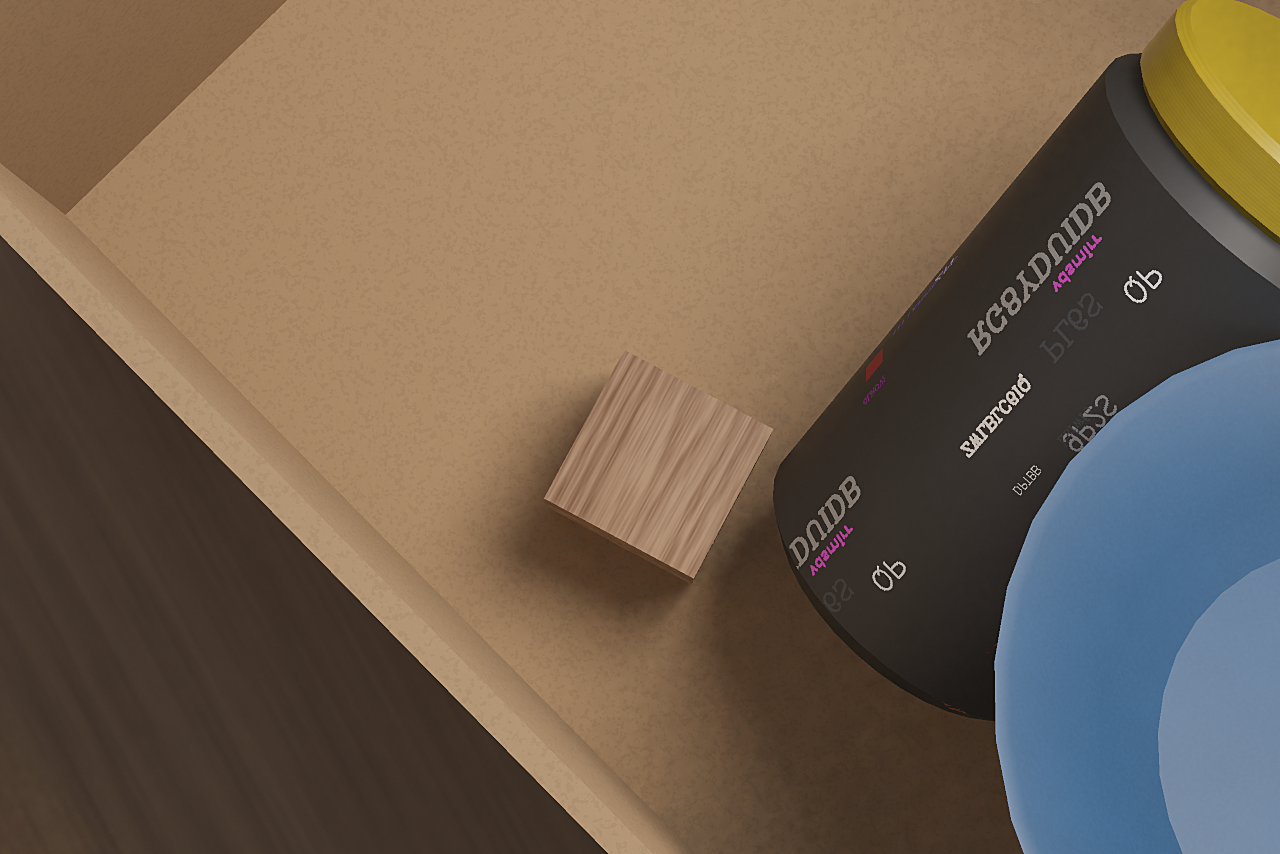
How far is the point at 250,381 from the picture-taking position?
0.676m

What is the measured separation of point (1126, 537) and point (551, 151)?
0.204m

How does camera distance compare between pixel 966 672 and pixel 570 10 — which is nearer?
pixel 966 672

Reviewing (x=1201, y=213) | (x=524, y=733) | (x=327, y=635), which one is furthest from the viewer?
(x=327, y=635)

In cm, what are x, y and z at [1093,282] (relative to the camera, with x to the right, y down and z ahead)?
(8.8, -2.8, 55.9)

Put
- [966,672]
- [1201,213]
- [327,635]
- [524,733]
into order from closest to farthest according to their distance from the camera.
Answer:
[524,733] → [1201,213] → [966,672] → [327,635]

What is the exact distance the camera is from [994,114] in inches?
26.80

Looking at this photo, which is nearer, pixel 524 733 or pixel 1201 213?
pixel 524 733

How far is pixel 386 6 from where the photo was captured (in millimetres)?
684

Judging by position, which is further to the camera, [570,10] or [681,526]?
[570,10]

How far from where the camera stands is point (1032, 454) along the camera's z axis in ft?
1.878

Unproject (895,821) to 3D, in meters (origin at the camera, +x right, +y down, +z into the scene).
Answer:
(0.059, 0.091, 0.666)

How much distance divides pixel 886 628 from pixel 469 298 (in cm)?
14.1

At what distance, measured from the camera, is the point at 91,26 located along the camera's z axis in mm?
589

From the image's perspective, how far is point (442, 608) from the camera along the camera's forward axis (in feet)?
2.027

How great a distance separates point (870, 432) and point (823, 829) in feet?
0.374

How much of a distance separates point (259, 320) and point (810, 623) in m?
0.147

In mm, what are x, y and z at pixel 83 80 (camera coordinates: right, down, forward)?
(-118, -73, 612)

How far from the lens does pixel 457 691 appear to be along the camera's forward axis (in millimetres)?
503

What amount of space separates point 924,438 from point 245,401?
0.534 feet

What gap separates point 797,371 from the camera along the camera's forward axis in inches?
26.60

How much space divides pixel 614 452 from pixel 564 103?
0.094 metres

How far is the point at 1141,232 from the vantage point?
0.551 m
